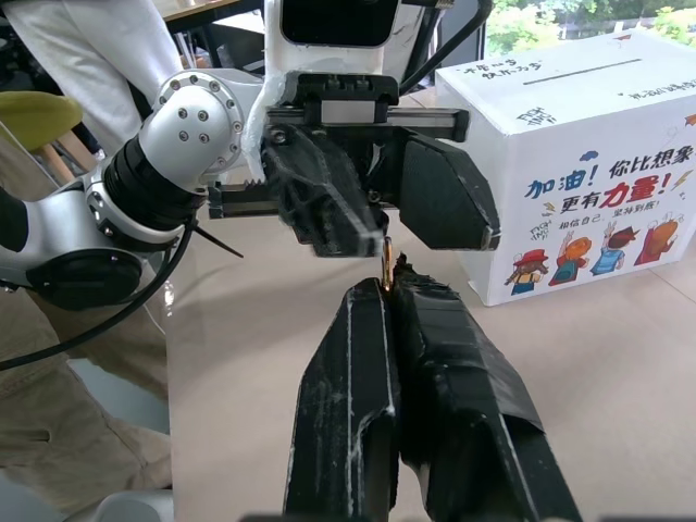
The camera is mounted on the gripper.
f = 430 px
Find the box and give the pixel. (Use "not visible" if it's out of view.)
[587, 163]
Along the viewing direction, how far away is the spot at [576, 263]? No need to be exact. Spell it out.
thirty-five centimetres
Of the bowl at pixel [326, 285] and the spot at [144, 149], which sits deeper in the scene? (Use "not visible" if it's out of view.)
not visible
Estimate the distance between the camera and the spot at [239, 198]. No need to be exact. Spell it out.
eighteen centimetres
